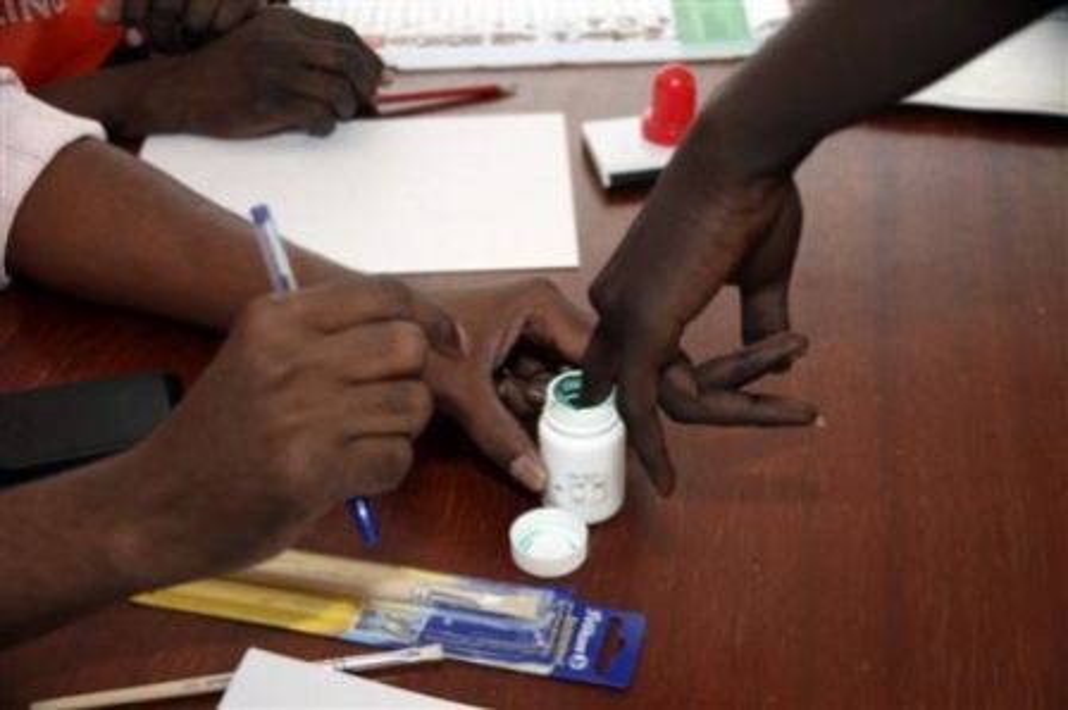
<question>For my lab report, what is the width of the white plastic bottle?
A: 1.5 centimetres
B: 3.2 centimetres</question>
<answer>B: 3.2 centimetres</answer>
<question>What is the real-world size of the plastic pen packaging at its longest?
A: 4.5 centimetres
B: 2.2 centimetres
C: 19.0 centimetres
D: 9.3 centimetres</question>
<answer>C: 19.0 centimetres</answer>
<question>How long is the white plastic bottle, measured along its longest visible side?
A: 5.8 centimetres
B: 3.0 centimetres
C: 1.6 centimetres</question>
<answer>A: 5.8 centimetres</answer>
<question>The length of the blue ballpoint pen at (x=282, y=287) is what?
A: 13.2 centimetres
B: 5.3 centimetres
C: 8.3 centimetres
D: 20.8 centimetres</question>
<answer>A: 13.2 centimetres</answer>
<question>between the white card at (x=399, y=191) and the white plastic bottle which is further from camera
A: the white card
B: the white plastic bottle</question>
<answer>A: the white card</answer>
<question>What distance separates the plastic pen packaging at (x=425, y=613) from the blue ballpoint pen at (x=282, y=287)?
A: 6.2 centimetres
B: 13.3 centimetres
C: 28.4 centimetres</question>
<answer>B: 13.3 centimetres</answer>
